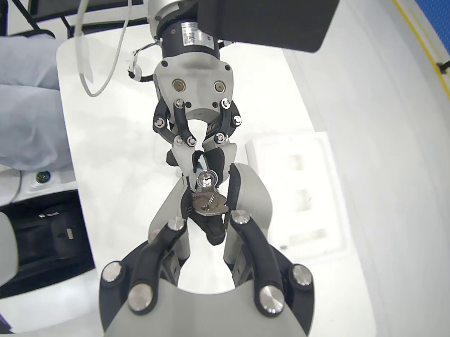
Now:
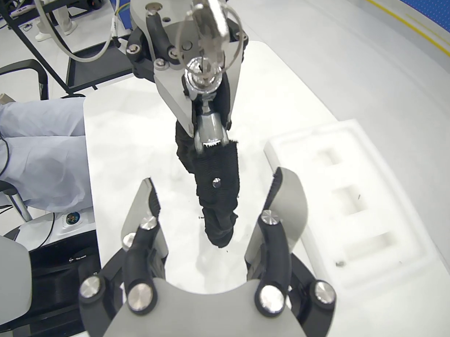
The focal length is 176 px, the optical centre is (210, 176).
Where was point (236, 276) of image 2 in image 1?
[207, 249]
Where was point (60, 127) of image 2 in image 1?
[25, 74]
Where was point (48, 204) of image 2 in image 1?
[15, 162]
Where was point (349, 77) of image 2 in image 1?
[337, 64]
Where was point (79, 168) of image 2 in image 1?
[51, 128]
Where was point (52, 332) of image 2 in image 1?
[29, 281]
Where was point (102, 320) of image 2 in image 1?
on the gripper
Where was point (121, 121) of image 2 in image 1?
[103, 87]
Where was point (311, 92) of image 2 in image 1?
[298, 94]
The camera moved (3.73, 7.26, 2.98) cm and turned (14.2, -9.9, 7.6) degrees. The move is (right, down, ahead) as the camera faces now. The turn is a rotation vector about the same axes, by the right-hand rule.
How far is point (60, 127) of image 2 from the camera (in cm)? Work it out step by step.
Same point in image 1: (25, 74)
Lens distortion: too large to triangulate
Depth ≈ 56.8 cm
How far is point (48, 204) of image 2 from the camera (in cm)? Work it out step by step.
Same point in image 1: (15, 162)
Lens distortion: too large to triangulate
Depth ≈ 55.0 cm
